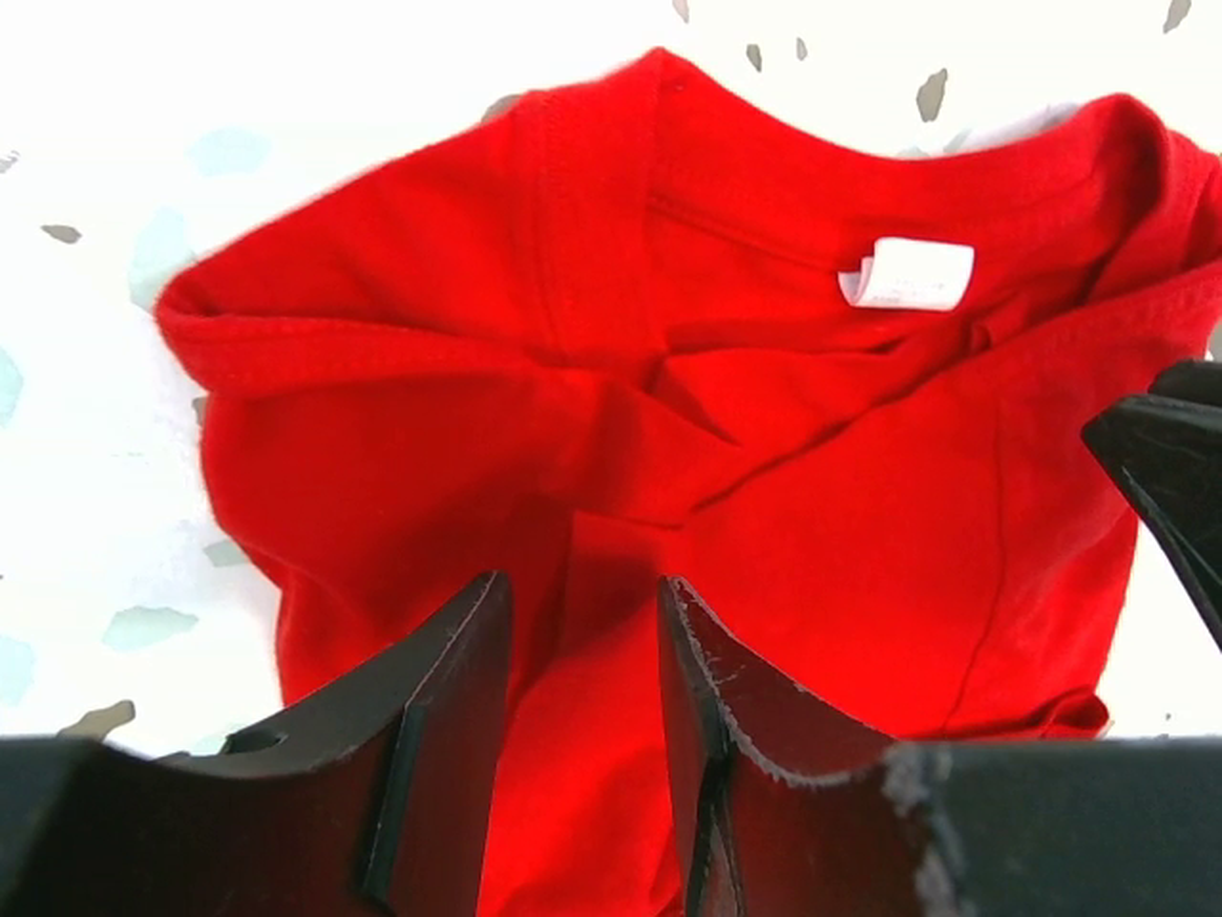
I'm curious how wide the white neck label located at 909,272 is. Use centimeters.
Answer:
1.6 centimeters
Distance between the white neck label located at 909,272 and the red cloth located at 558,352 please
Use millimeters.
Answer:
84 millimeters
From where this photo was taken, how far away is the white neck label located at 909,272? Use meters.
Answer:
0.172 meters
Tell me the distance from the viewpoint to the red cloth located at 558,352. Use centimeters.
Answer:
15.7 centimeters
